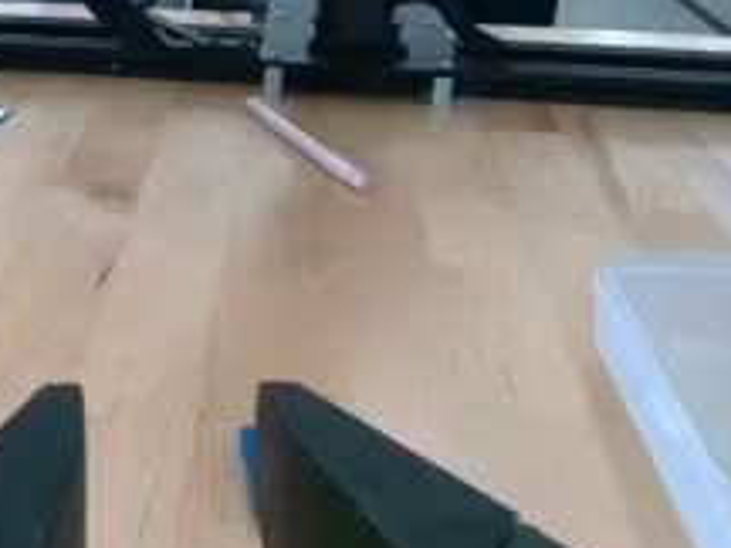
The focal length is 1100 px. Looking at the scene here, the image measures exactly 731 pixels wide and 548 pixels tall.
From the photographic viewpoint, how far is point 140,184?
0.564 m

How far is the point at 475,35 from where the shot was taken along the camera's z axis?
77.2 centimetres

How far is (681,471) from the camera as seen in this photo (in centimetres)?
38.2

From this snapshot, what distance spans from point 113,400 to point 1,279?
105 mm

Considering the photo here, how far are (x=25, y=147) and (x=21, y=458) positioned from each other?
55.0 centimetres

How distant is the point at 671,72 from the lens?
782mm

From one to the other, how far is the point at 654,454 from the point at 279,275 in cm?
17.0

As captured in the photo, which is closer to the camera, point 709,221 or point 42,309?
point 42,309

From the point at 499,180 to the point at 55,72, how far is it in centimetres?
31.4

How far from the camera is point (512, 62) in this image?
790mm

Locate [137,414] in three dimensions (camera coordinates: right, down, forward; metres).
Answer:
(-0.081, 0.050, 0.382)

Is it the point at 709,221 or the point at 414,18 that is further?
the point at 414,18

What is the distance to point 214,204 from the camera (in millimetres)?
552

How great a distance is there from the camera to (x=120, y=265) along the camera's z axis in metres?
0.480

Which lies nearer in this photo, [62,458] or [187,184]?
[62,458]

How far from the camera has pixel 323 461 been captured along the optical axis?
0.089 metres

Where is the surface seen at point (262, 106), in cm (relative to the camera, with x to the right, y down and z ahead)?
(-6.5, -10.3, 67.7)
